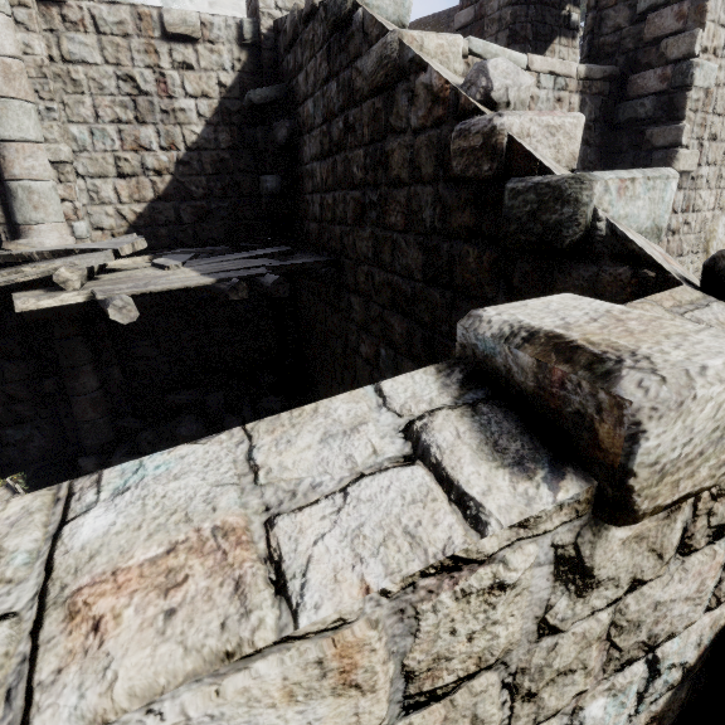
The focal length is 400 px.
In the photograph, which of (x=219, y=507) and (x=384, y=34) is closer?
(x=219, y=507)

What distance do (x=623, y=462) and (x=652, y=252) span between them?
1.77 meters

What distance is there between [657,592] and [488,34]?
12.2 meters

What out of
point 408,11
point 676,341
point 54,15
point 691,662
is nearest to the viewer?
point 676,341

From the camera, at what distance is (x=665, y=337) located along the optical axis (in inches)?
47.5

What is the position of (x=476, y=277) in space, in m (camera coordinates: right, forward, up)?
(0.97, 3.37, 0.73)

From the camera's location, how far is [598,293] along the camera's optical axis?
7.80ft

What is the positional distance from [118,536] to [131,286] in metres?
4.61

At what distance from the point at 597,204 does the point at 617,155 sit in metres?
7.09

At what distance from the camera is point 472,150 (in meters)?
3.06

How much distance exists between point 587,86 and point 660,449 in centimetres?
858

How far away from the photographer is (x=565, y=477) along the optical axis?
1.11m

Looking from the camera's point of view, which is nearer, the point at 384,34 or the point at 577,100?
the point at 384,34

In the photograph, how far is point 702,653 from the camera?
198 cm

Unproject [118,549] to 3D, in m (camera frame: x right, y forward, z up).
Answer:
(-0.58, 0.99, -0.44)

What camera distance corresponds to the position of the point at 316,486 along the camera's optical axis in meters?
1.10

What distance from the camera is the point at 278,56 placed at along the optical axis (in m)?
7.78

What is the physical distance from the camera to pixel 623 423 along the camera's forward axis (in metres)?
0.99

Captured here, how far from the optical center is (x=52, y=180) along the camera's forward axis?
738 centimetres

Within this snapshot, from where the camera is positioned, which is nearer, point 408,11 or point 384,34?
point 384,34

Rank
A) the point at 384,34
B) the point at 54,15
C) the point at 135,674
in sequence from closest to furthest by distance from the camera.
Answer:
1. the point at 135,674
2. the point at 384,34
3. the point at 54,15

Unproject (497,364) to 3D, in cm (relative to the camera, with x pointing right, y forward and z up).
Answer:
(47, 138, 0)

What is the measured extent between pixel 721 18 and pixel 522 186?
292 inches
